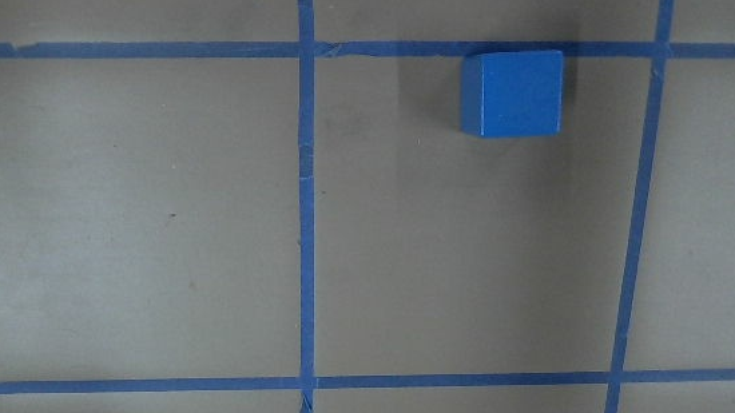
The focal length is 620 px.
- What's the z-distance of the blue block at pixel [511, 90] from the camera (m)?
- The distance between the lens and the blue block at pixel [511, 90] is 0.372m.
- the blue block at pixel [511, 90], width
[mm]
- In reality, the blue block at pixel [511, 90] is 62mm wide.
